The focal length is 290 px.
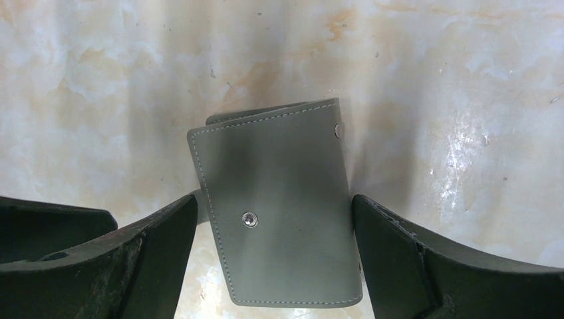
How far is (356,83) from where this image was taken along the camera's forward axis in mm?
140

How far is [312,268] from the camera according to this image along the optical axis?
14.8 cm

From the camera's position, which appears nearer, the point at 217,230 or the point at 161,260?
the point at 161,260

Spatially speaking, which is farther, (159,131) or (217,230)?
(159,131)

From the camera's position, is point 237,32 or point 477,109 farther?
point 237,32

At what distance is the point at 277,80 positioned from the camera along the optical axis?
0.151 meters

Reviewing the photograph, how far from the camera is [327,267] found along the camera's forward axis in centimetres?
14.6

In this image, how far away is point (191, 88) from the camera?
16.6 cm

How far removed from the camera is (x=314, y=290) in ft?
0.493

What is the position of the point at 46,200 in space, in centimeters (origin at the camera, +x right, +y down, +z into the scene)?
(-18.1, 3.0, 21.9)

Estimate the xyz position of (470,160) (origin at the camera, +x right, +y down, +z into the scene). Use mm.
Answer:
(88, 0, 133)

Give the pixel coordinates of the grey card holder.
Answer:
[279,200]

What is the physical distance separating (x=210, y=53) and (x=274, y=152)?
0.069 metres

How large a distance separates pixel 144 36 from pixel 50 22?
0.074 meters

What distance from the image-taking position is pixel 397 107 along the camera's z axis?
0.451ft

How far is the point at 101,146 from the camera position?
193 mm

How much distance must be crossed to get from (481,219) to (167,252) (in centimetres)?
14.2

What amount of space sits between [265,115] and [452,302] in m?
0.102
